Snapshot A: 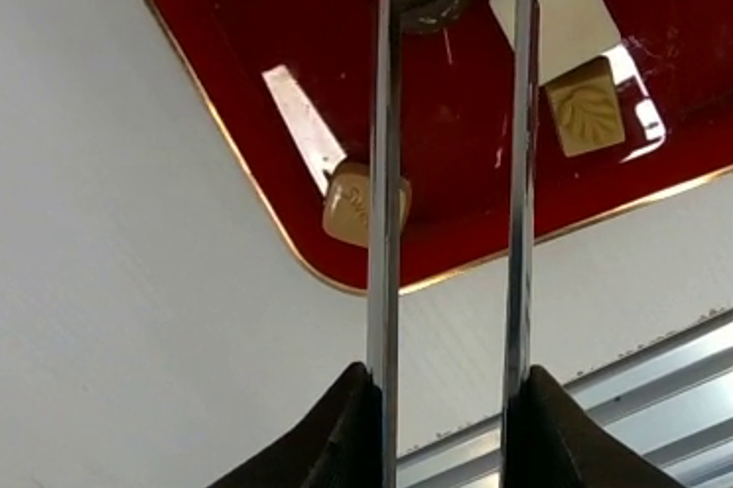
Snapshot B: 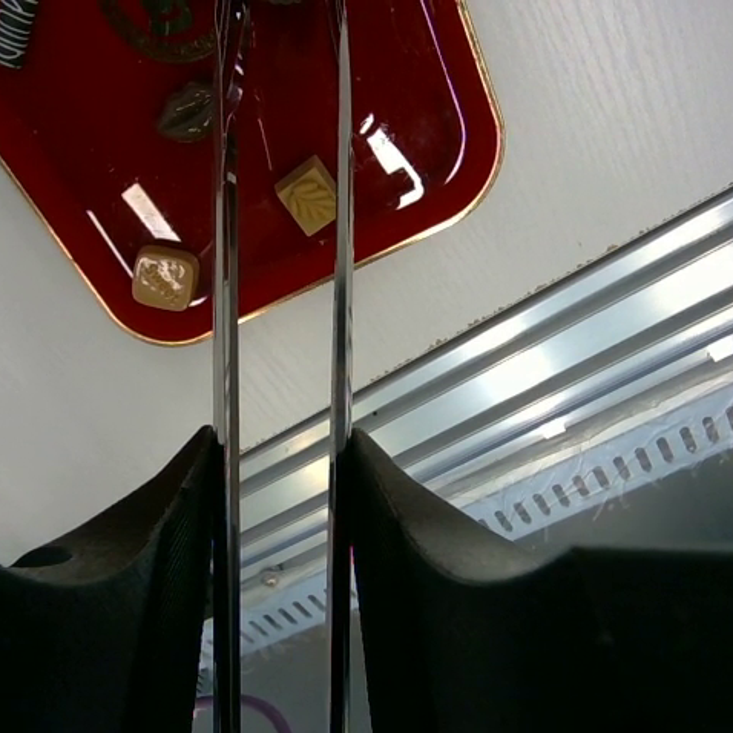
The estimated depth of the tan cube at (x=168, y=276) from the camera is 247 millimetres.
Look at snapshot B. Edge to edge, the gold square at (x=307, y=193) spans 20 millimetres.
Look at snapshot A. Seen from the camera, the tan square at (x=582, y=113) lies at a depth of 220 millimetres.
